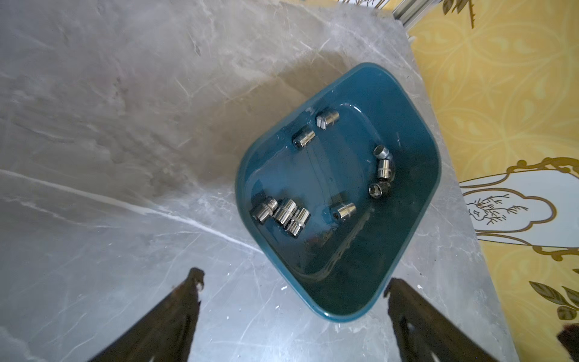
Seen from the camera, the chrome socket near (300, 217) lies at a depth of 0.23 m.
The lateral shift required before the jaws line up with the chrome socket near (300, 217) is 0.01 m to the right.
